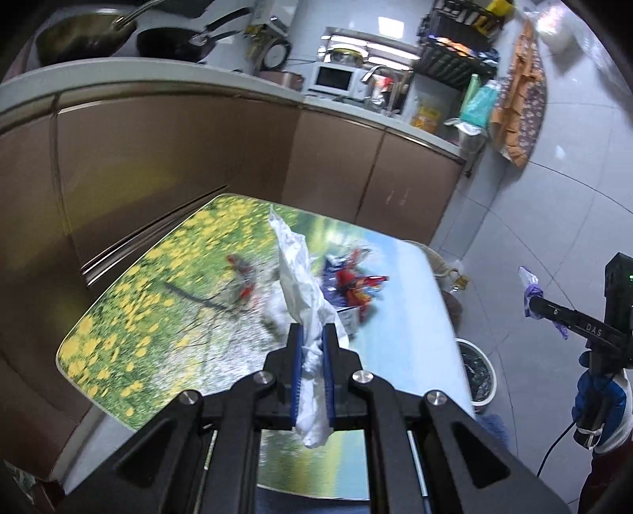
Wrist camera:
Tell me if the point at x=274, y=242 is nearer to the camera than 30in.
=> yes
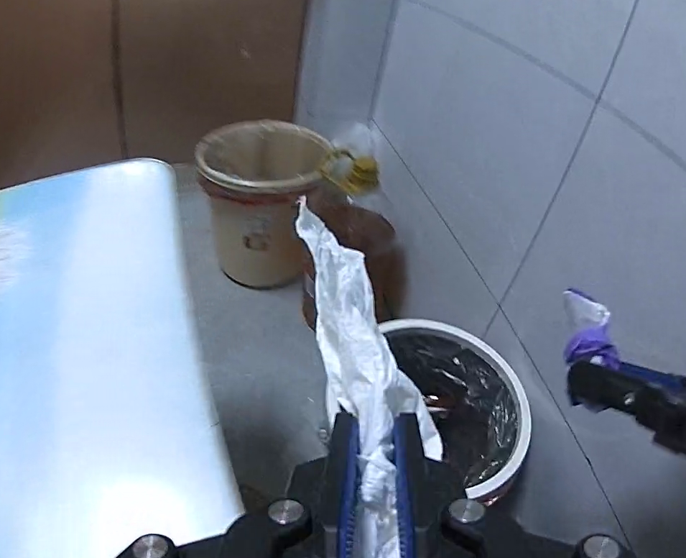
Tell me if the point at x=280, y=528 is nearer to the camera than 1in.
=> no
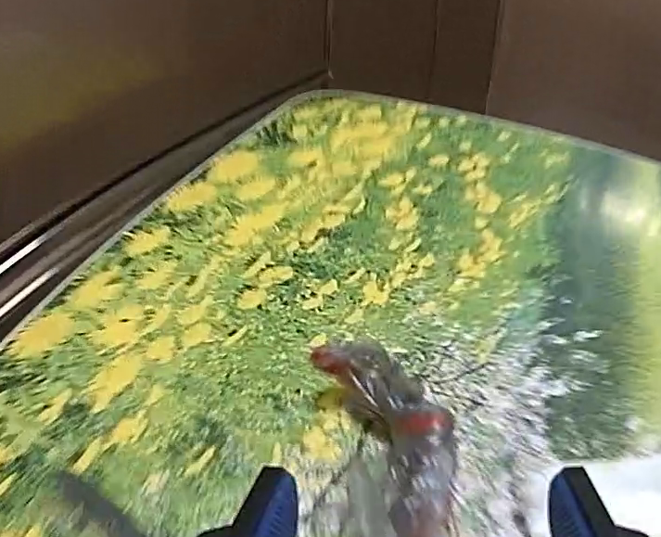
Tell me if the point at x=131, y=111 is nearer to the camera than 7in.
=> no
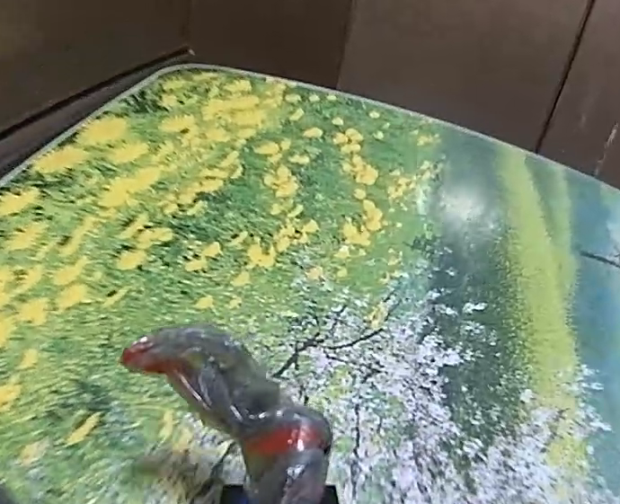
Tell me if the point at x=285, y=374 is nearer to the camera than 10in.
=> yes
